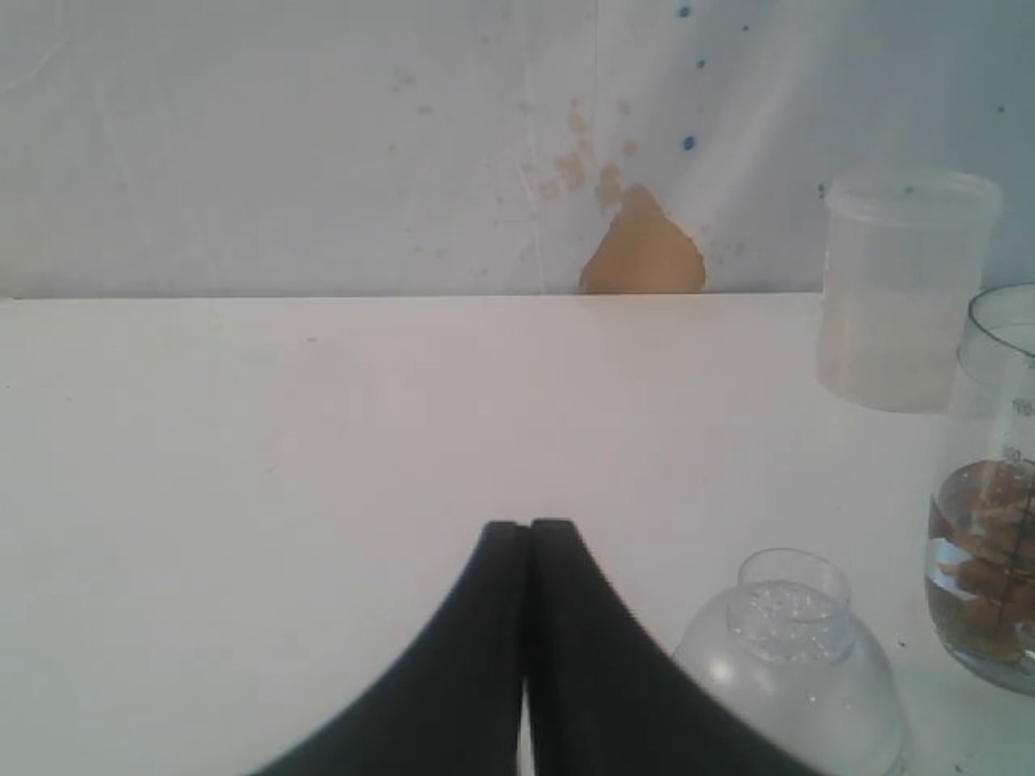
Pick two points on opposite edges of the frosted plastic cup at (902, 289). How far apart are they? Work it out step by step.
True size: about 15.6 cm
Edge pixels: (886, 411), (918, 169)
Size in the image = sqrt((918 - 886)^2 + (411 - 169)^2) = 244 px
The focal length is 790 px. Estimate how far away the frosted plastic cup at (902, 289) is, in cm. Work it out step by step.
Distance = focal length * true size / size in the image = 790 * 15.6 / 244 = 50.5 cm
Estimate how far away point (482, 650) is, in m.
0.08
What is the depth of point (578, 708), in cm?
7.0
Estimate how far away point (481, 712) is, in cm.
6.9
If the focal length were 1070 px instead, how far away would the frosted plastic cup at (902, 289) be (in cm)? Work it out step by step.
Distance = focal length * true size / size in the image = 1070 * 15.6 / 244 = 68.4 cm
